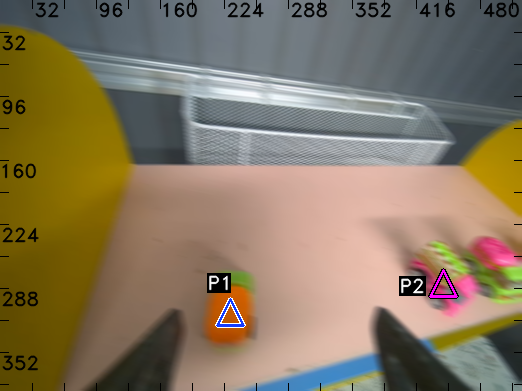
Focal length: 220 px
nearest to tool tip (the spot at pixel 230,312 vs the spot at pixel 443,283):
The spot at pixel 230,312
